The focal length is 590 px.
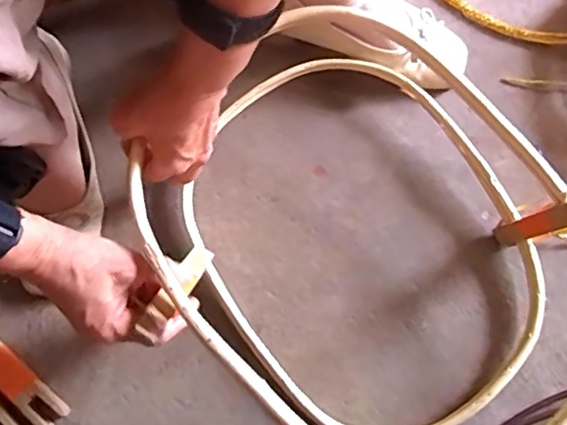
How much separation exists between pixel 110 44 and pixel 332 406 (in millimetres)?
424

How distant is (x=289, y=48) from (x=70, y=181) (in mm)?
250

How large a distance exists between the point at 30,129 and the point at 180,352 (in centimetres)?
26.6

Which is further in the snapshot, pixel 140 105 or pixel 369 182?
pixel 369 182

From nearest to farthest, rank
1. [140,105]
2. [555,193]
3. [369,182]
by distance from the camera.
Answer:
[140,105], [555,193], [369,182]

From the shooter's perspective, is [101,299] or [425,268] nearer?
[101,299]

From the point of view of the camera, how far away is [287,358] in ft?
1.75

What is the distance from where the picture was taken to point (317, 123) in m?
0.59

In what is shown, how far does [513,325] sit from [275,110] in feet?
1.02

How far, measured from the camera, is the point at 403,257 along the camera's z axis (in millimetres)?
565

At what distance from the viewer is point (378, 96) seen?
0.60 metres

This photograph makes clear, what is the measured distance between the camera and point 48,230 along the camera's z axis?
0.41 meters

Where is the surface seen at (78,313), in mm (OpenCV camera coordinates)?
(-144, 70, 430)

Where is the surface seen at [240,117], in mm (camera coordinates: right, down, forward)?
(-44, -98, 603)

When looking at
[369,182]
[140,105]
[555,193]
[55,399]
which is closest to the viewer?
[140,105]

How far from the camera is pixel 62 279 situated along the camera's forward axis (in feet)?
1.35

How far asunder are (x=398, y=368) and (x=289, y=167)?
0.703ft

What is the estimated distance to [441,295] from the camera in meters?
0.55

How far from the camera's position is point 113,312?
16.91 inches

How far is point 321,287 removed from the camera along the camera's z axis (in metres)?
0.56

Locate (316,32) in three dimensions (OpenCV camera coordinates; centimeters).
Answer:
(3.4, -18.0, 57.9)

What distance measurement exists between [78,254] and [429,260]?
0.32 m
